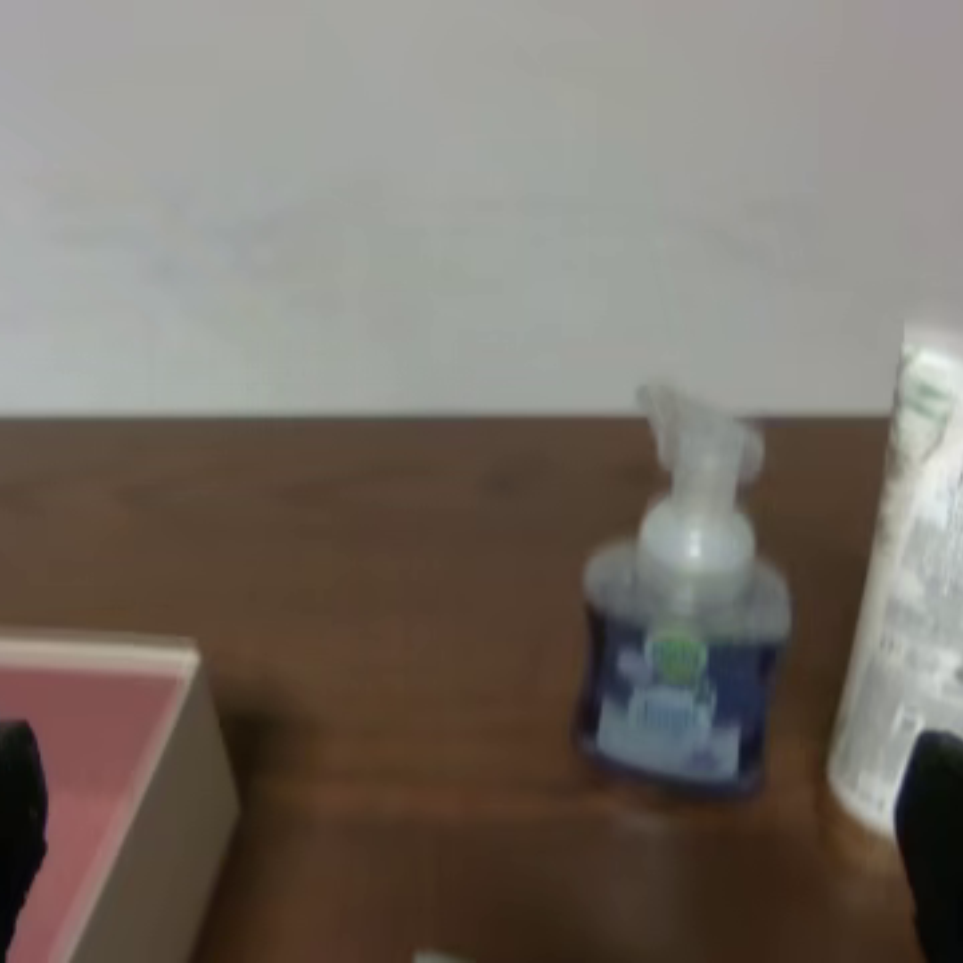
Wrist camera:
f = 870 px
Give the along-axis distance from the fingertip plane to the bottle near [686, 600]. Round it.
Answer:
It's 0.19 m.
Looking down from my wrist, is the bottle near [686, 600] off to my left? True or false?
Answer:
False.
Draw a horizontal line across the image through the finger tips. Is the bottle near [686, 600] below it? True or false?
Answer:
False.
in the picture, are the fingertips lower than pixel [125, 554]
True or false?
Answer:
True.
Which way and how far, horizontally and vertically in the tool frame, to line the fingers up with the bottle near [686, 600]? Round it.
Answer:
Move the gripper 0.08 m to the right and 0.10 m down.
